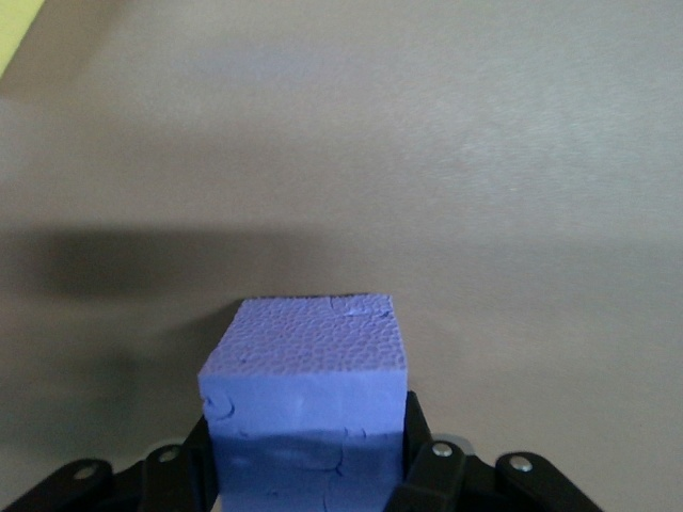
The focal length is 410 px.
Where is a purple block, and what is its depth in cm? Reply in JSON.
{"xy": [304, 379], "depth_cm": 11.9}
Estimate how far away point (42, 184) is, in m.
0.169
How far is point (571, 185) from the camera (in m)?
0.168
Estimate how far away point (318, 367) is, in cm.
12.1
